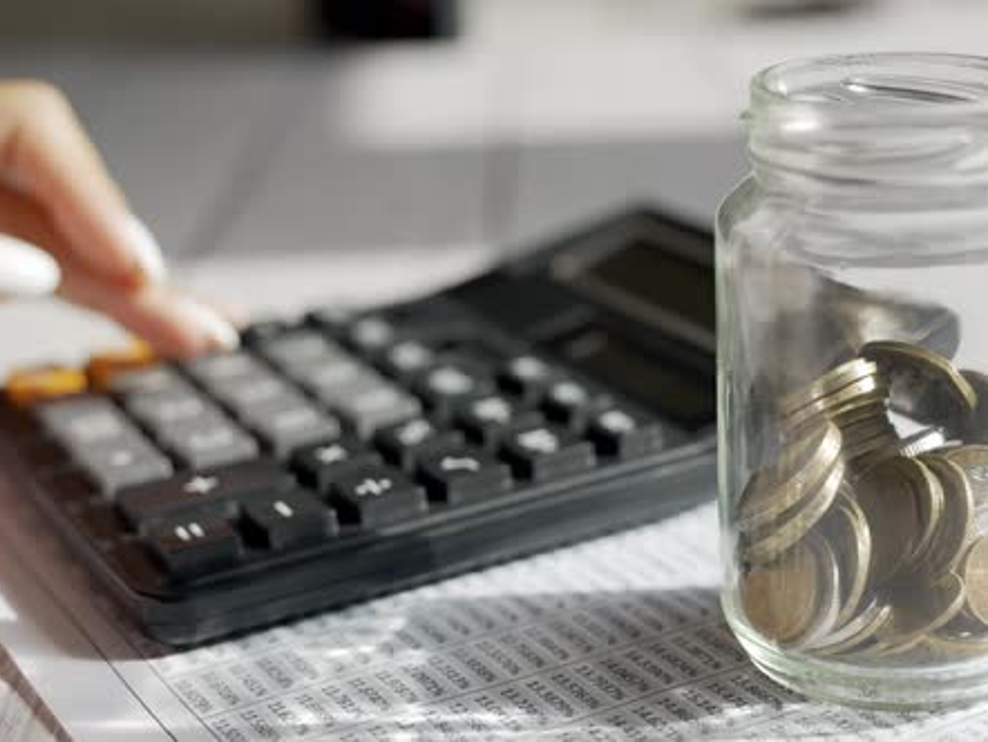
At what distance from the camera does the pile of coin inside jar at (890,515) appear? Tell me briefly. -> Approximately 45cm.
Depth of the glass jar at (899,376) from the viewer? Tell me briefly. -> Somewhere near 46cm.
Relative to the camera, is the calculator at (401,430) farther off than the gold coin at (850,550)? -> yes
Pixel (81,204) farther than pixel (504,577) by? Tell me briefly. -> My estimate is 10cm.
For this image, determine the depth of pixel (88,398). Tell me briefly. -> About 59cm from the camera.
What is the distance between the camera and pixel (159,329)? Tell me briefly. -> I'd estimate 63cm.
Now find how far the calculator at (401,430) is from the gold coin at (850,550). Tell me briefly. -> Around 13cm, point to point.
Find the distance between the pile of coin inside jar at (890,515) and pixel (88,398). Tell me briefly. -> roughly 22cm
